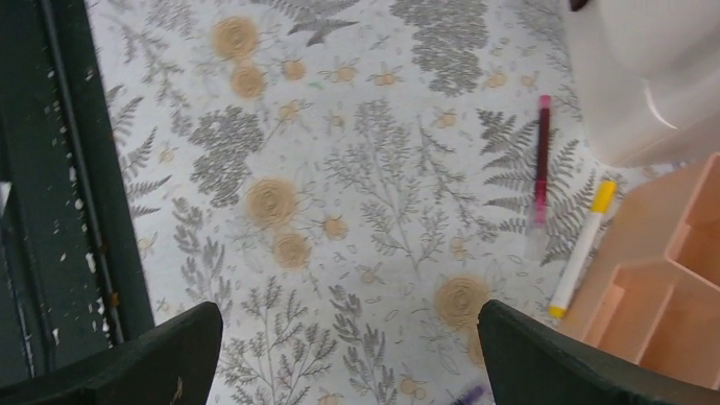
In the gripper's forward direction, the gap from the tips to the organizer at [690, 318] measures 0.082 m.
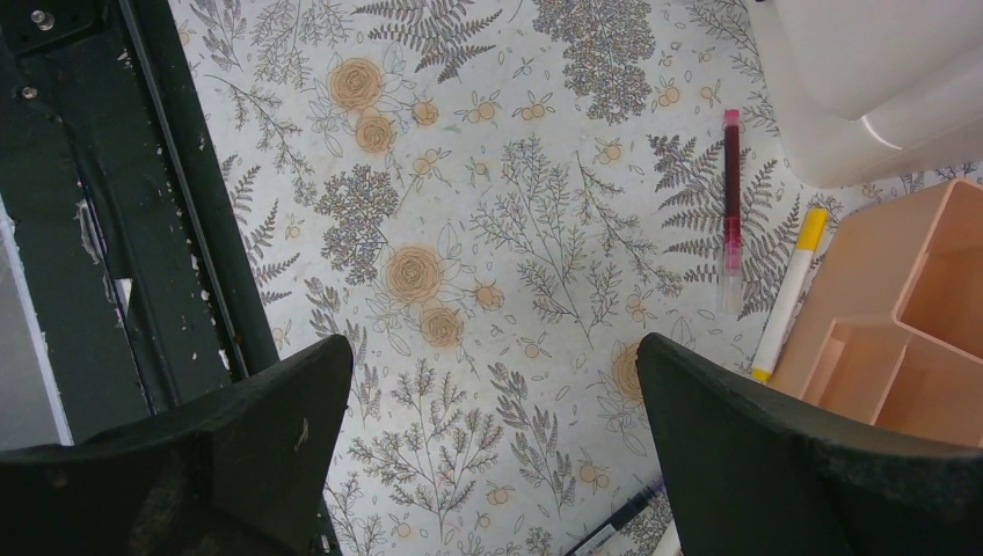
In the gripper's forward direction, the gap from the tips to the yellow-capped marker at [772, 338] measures 0.102 m.
